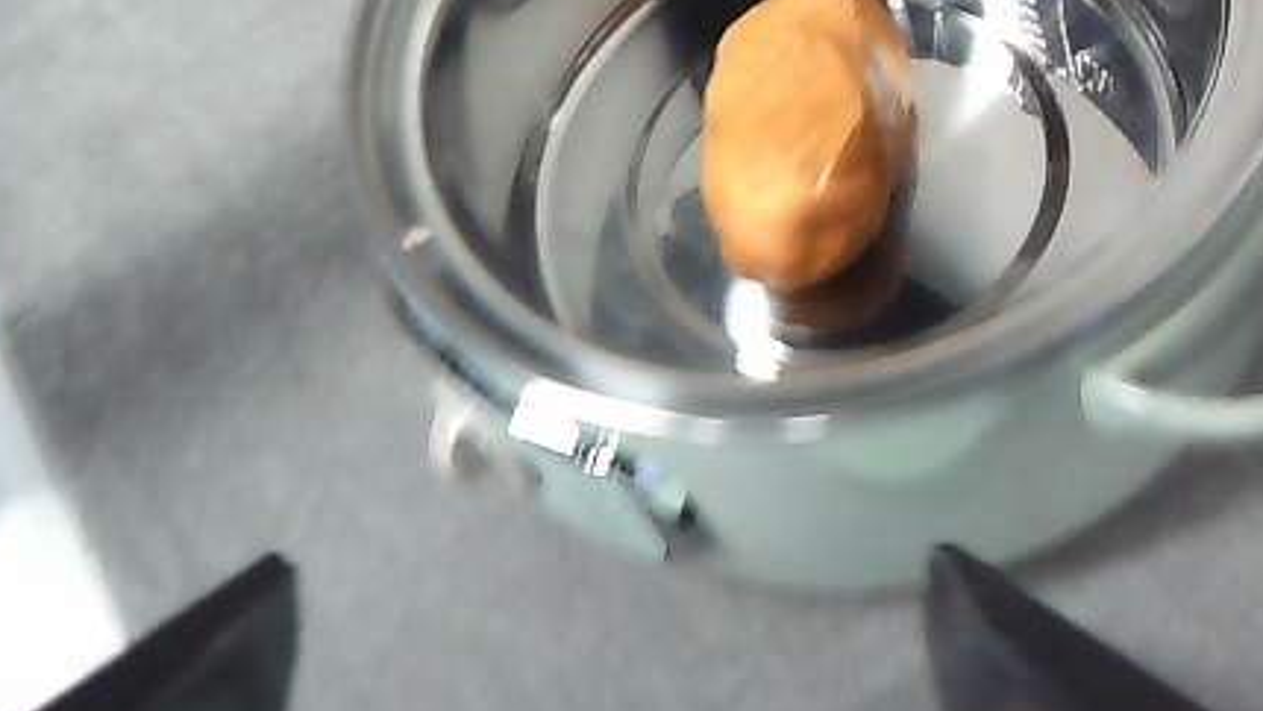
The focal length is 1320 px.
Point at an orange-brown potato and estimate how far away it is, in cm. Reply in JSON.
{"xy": [806, 160], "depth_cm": 34.6}
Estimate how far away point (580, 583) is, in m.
0.416
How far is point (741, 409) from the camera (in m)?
0.282
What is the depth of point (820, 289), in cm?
39.6
